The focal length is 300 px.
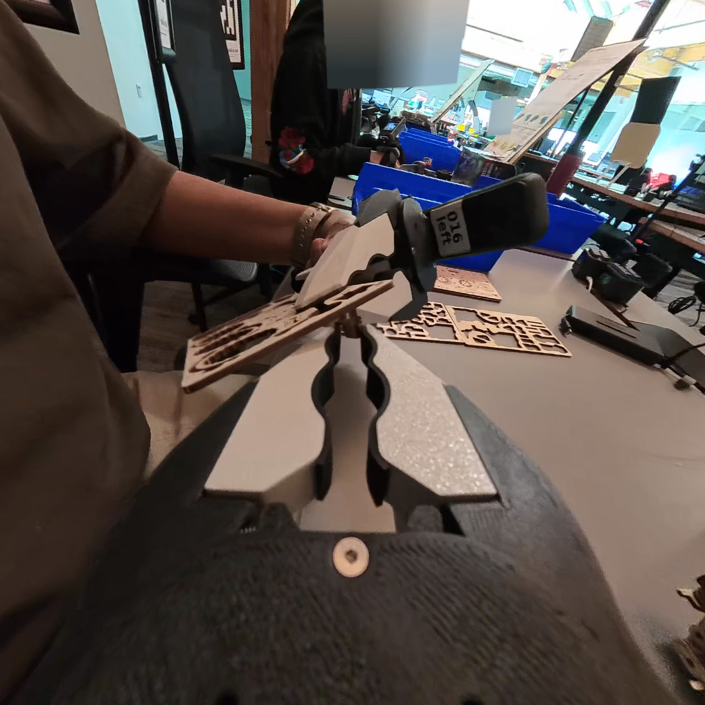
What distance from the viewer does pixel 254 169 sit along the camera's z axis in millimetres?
929

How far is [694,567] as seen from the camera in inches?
8.87

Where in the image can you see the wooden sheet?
(267, 335)

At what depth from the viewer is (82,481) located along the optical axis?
18.8cm

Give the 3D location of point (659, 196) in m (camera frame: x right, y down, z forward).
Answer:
(2.020, -1.023, 1.945)

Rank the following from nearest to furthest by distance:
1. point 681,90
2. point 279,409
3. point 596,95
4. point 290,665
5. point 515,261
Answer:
point 290,665
point 279,409
point 515,261
point 596,95
point 681,90

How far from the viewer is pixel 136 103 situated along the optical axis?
10.036ft

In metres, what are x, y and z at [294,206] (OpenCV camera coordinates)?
(-0.061, -0.153, 0.309)

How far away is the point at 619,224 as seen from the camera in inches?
84.85

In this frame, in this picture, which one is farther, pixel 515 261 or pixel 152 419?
pixel 515 261

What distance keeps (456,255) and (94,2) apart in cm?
414.6

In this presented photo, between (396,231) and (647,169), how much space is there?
319.7 cm

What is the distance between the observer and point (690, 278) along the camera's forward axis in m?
2.962

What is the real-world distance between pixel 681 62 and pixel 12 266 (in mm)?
7525

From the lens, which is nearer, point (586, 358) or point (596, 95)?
point (586, 358)

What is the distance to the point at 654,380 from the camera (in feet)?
1.358

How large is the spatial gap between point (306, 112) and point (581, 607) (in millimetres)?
1112

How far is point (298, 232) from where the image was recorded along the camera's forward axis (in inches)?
11.80
